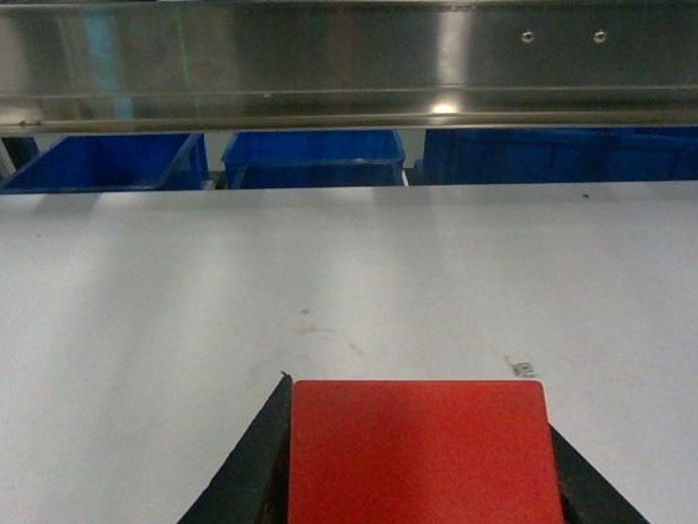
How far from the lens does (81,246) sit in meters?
0.472

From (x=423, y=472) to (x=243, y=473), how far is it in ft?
0.076

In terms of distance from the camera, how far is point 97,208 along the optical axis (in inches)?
20.24

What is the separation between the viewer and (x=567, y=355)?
14.76 inches

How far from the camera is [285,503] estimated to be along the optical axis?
0.067 metres

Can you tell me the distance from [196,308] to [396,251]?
0.171m

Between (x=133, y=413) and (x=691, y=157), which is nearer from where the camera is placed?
(x=133, y=413)

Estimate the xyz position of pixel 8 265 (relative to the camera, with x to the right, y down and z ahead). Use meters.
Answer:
(-0.286, 0.003, 0.453)

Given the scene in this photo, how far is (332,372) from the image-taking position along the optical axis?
363mm

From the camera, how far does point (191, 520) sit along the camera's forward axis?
2.62 inches

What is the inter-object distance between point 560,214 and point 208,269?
32.3 cm

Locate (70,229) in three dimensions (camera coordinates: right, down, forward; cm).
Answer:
(-25.3, -3.0, 49.2)

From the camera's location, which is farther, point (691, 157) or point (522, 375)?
point (691, 157)

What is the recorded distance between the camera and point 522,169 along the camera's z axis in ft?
2.603

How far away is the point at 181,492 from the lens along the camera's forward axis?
0.297m

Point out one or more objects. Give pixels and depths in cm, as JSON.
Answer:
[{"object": "small bright red magnetic block", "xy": [424, 480], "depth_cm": 6.7}, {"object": "flat white tabletop", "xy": [110, 347], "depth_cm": 38.2}]

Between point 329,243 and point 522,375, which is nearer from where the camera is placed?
point 522,375

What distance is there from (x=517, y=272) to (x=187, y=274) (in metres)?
0.270
